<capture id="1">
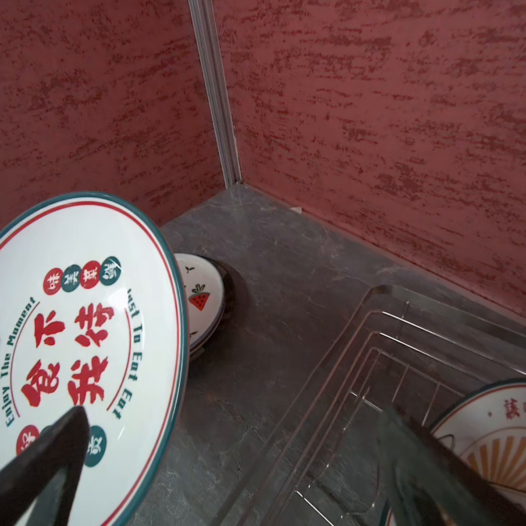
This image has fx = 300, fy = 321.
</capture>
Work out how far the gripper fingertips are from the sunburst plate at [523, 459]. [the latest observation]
~22.5 cm

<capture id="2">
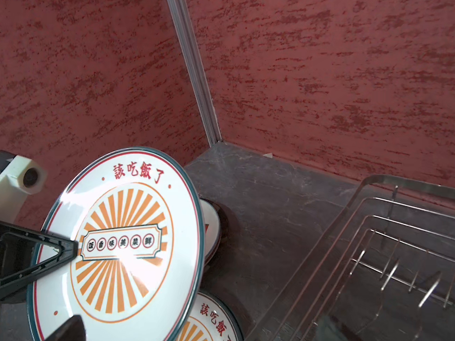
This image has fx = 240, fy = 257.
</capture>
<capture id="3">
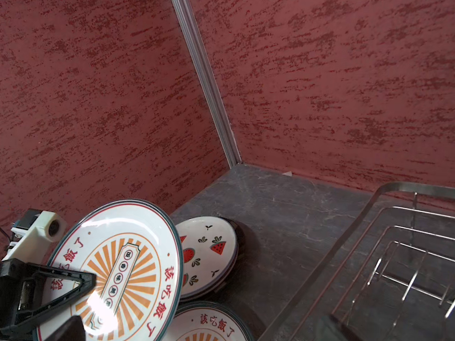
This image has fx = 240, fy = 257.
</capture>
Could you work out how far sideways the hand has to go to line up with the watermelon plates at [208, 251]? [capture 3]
right 2.8 cm

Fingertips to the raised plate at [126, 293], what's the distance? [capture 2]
~10.9 cm

